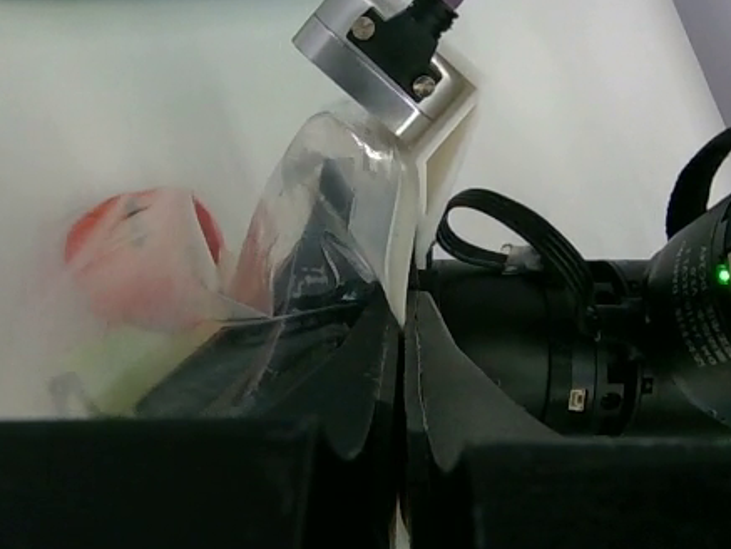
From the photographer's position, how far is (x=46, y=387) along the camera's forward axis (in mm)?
305

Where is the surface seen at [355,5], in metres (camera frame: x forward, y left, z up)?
(0.148, 0.002, 0.063)

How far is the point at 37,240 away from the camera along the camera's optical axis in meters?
0.315

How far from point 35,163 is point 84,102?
4.1 cm

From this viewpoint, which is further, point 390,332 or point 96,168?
point 96,168

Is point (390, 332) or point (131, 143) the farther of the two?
point (131, 143)

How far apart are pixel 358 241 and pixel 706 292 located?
0.252 feet

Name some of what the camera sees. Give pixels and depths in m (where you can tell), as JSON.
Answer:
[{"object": "metal block", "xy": [385, 57], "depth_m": 0.151}, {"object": "zip-top bag", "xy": [328, 216]}]

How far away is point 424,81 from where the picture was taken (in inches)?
5.98

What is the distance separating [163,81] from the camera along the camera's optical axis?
0.361 metres

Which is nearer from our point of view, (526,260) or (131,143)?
(526,260)

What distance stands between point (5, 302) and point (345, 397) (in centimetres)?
26.9

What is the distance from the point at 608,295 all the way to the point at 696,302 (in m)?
0.041

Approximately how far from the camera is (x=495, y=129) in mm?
485

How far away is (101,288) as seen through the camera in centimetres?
31.1

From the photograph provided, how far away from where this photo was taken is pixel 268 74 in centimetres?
39.5

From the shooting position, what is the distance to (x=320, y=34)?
0.150 m

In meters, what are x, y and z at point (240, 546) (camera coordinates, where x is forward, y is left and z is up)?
(0.032, 0.006, -0.013)
